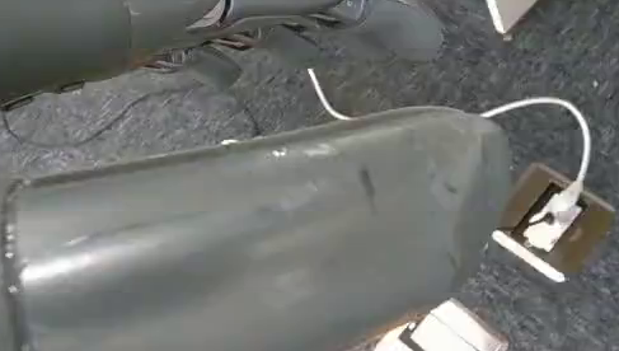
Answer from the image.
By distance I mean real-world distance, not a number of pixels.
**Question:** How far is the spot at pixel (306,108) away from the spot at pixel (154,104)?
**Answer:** Just about 0.272 m.

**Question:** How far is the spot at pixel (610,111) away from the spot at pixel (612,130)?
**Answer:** Just about 0.028 m.

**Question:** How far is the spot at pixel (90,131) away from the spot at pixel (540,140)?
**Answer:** Just about 0.717 m.

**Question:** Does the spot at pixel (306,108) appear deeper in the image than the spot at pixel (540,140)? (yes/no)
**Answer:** yes

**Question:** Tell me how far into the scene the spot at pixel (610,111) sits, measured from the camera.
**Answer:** Depth: 0.719 m.

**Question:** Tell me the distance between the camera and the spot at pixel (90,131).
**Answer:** Close to 0.934 m.

